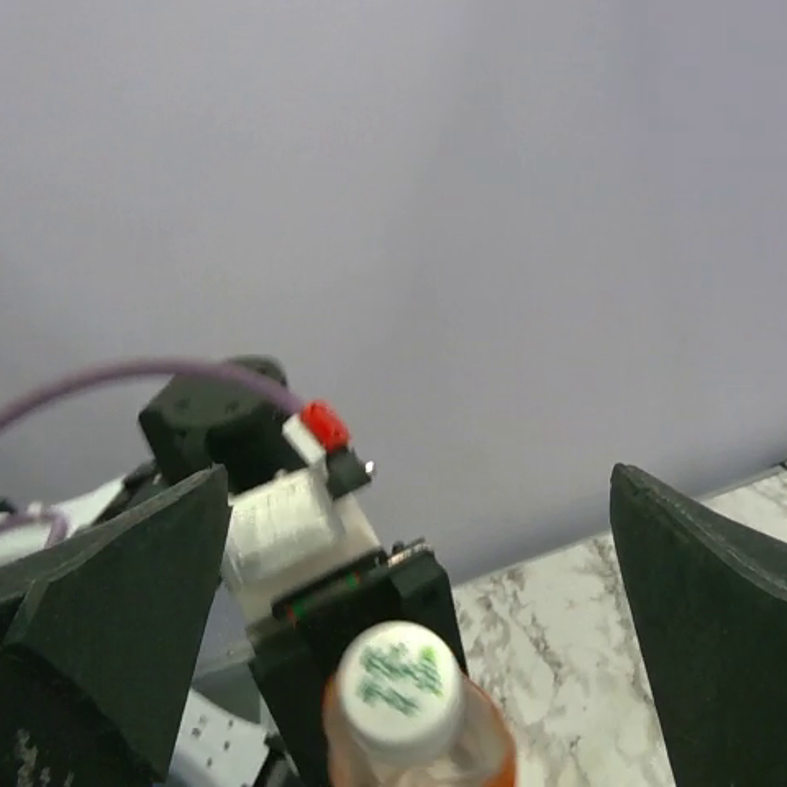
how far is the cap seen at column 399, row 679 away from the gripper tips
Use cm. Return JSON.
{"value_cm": 5.1}
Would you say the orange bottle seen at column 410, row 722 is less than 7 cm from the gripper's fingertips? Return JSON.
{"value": true}
